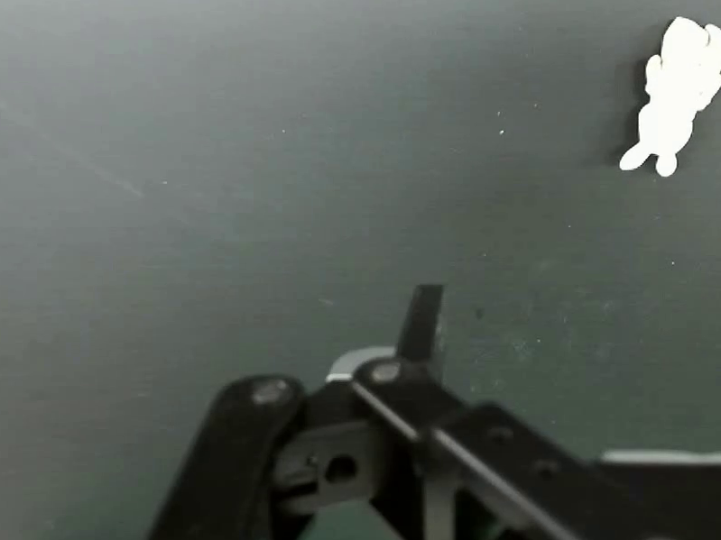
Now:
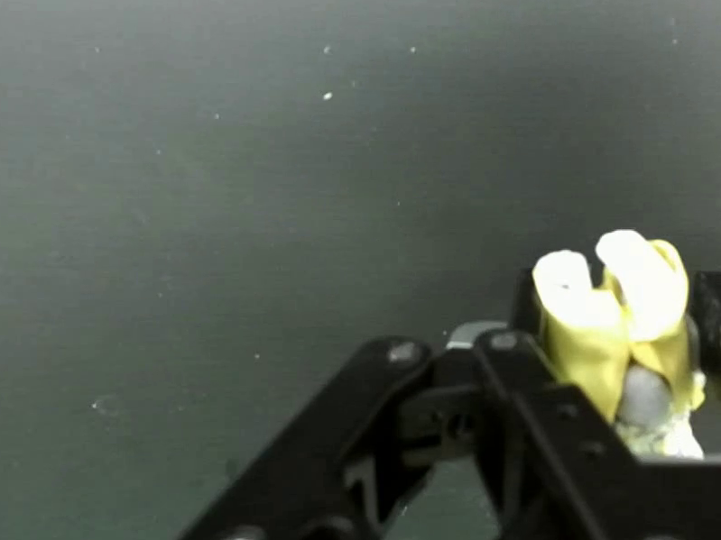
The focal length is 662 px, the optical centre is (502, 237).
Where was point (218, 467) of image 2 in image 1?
[471, 312]
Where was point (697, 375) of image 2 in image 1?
moved
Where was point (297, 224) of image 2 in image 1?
[494, 188]
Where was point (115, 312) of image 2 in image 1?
[418, 245]
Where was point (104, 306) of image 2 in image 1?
[412, 244]
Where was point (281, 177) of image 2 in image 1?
[485, 169]
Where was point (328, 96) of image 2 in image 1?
[500, 130]
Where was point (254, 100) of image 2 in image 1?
[470, 139]
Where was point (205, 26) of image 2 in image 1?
[446, 113]
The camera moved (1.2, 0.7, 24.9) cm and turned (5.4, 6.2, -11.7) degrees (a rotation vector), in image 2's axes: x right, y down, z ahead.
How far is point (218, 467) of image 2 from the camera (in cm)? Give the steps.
Same point in image 1: (471, 312)
Lens distortion: small
Corrected for the turn = (471, 312) rotated by (-5.4, -6.2, 11.7) degrees = (376, 361)
Disparity in x = 376 - 218 = 158 px
Pixels from centre = 376 - 502 = -126 px
Depth = (focal length × move right - pixels from centre × move ahead) / disparity = (662 × 1.2 - (-126) × 24.9) / 158 = (794.4 - (-3137.4)) / 158 = 3931.8 / 158 = 24.9 cm
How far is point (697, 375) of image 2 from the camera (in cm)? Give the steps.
Same point in image 1: it moved, so can't triangulate
Depth ≈ 15.8 cm
